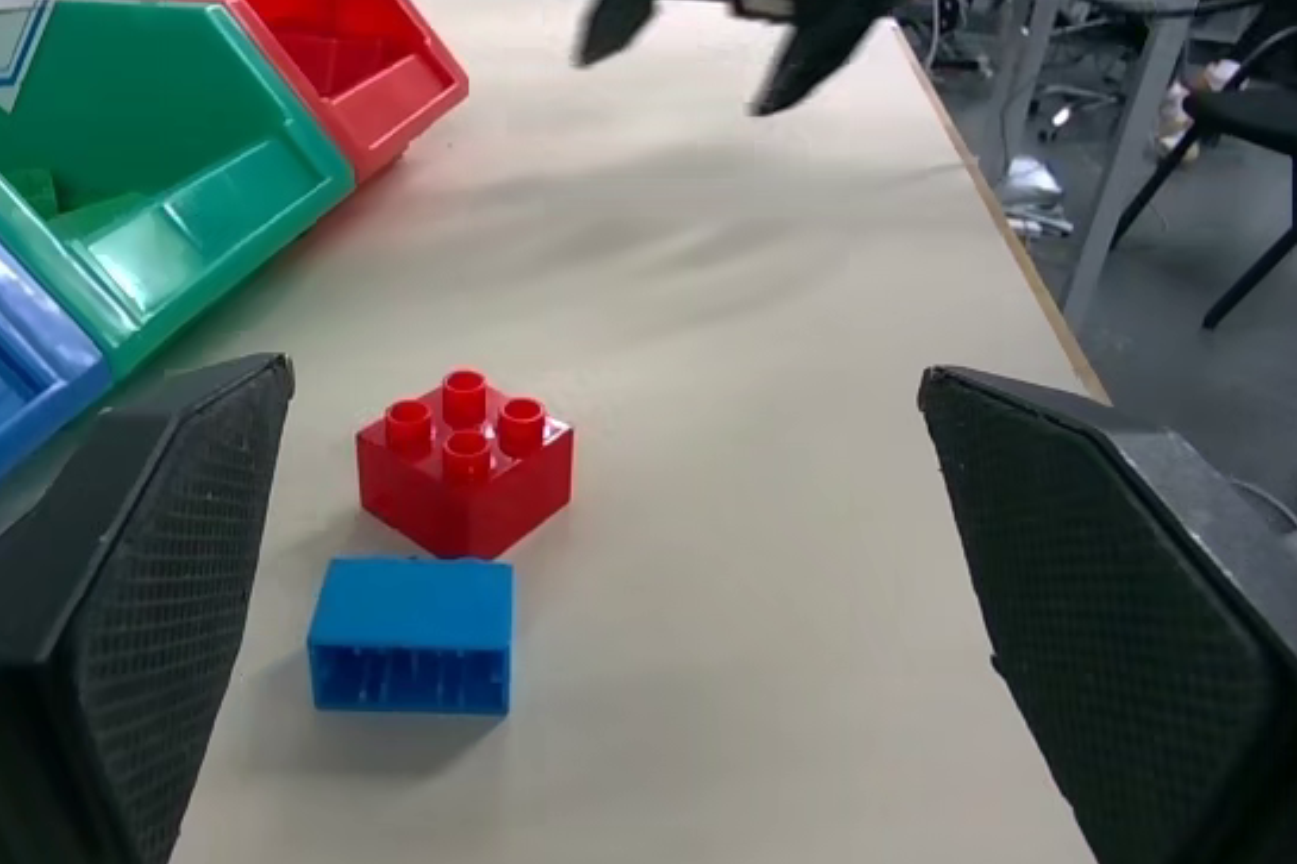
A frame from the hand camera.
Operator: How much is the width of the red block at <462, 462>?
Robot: About 0.040 meters.
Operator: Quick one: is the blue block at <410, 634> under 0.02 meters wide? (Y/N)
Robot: N.
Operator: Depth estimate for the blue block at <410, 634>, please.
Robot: About 0.147 meters.
